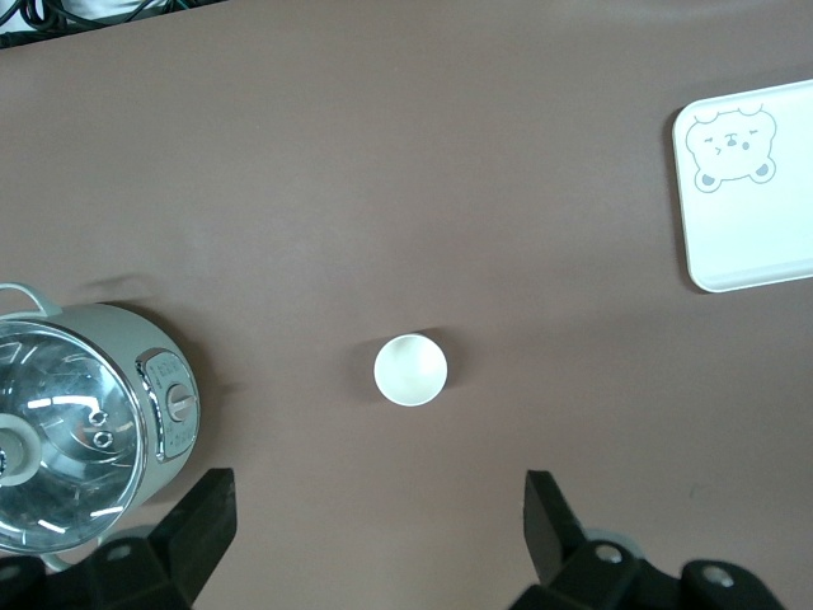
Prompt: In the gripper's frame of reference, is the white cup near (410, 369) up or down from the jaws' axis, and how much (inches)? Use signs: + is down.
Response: 1.8

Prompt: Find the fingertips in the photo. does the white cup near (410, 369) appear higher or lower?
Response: higher

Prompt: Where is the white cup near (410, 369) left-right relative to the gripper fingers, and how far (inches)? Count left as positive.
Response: -0.4

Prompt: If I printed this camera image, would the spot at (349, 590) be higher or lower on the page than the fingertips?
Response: lower

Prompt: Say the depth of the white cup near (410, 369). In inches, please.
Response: 23.3

